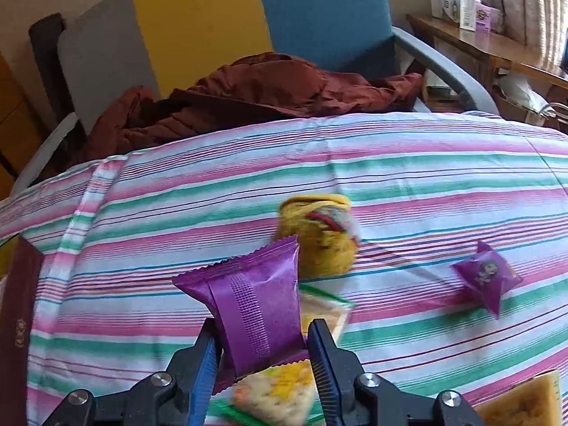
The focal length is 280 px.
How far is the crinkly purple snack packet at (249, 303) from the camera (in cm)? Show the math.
Physical size ≈ 4.8 cm
Endpoints: (233, 257), (272, 366)
Size in the image = √((272 − 233)² + (366 − 257)²) = 116 px
Depth = focal length × physical size ÷ size in the image = 280 × 4.8 ÷ 116 = 11.6 cm
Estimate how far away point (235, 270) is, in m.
0.11
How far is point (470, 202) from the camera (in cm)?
22.5
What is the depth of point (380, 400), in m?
0.07
